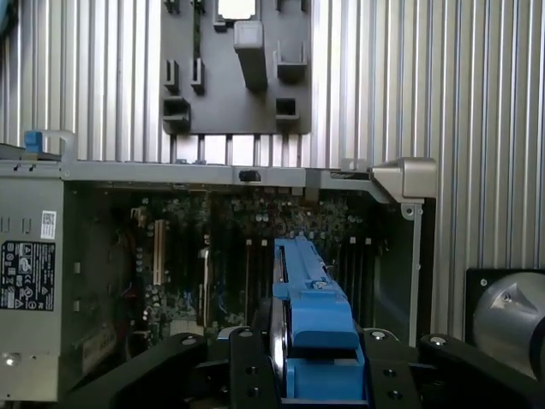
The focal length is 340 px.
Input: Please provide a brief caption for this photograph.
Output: Gripper over an open computer case
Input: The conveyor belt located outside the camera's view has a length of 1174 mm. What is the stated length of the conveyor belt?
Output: The stated length of the conveyor belt is 1174 mm.
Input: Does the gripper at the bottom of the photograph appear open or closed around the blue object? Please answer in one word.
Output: Closed
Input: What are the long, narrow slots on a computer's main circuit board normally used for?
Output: They are normally used to hold memory modules or expansion cards.
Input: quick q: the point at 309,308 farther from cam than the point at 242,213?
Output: No.
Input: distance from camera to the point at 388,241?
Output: 40.1 cm.
